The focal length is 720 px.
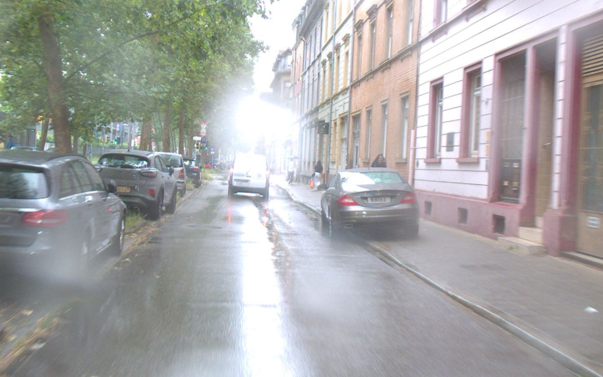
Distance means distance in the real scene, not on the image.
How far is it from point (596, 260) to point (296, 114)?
53.3 metres

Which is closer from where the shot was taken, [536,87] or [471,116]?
[536,87]

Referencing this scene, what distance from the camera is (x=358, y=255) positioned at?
40.5 ft

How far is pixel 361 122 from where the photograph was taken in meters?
29.8

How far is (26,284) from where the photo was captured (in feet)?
23.6

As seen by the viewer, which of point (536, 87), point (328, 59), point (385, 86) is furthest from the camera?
point (328, 59)

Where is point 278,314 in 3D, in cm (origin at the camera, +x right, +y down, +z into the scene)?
(-23, 118, 721)

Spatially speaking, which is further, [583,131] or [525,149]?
[525,149]

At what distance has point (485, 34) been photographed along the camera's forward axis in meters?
15.4

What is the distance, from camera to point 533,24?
42.4 feet

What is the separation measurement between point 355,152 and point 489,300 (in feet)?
79.5

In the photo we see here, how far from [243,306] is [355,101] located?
24.6 meters

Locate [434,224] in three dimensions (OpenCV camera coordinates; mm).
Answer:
(3164, 806, 17522)

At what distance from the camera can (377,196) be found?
1450 cm

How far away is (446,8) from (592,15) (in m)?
8.64

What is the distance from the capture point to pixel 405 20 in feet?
75.0

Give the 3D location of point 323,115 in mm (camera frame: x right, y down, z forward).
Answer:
(1262, -4148, 42966)

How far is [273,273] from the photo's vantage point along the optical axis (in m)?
9.79

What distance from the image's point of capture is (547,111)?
1293 cm

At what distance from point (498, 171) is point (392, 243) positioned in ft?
8.58

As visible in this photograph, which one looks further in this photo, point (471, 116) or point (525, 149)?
point (471, 116)

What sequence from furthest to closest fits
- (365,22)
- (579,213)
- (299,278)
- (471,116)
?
(365,22)
(471,116)
(579,213)
(299,278)

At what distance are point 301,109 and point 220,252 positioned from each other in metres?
45.0
